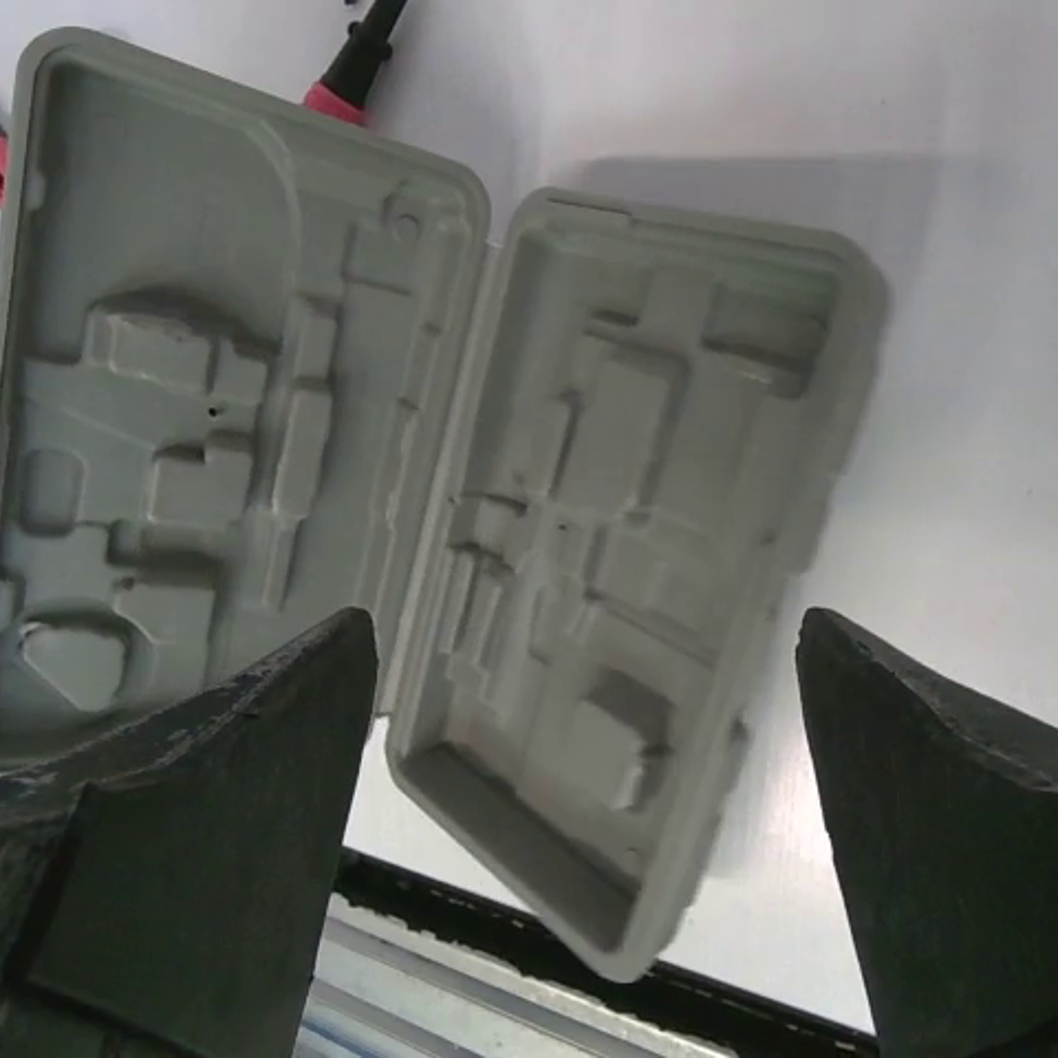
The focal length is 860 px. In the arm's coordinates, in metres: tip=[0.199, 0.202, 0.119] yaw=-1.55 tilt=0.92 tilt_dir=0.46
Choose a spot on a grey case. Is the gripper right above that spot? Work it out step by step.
Grey case: at (380, 457)
Where the gripper would land: (758, 563)
Gap right in the picture ≈ -0.121 m
Gap up in the picture ≈ 0.029 m
Picture right, in the arm's axes = (cos(yaw), sin(yaw)) = (cos(-1.55), sin(-1.55)) = (0.021, -1.000)
Picture up, in the arm's axes = (-sin(yaw), cos(yaw)) = (1.000, 0.021)
Move = gap right × picture right + gap up × picture up = -0.121 × (0.021, -1.000) + 0.029 × (1.000, 0.021) = (0.026, 0.122) m
Goal = tip + move = (0.199, 0.202) + (0.026, 0.122) = (0.225, 0.324) m
Distance to move = √(0.026² + 0.122²) = 0.125 m
Lined up (within 0.02 m)? 0.125 ≥ 0.02, so no
